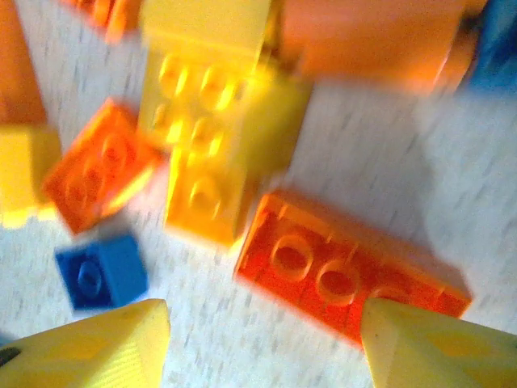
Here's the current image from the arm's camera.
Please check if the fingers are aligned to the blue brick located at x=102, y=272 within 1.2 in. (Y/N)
N.
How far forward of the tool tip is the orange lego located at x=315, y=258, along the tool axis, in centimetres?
1.2 cm from the fingertips.
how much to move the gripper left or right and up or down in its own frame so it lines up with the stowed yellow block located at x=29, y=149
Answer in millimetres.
Shift 105 mm left and 29 mm up.
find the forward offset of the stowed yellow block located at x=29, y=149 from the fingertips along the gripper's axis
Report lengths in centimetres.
Approx. 6.7 cm.
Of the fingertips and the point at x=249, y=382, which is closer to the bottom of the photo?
The point at x=249, y=382 is nearer the bottom of the photo than the fingertips.
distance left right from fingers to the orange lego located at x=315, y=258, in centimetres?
Just about 1.6 cm right.
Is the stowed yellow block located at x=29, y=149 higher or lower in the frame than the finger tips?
The stowed yellow block located at x=29, y=149 is higher in the frame.
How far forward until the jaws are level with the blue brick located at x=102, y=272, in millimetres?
Around 40 mm to go.
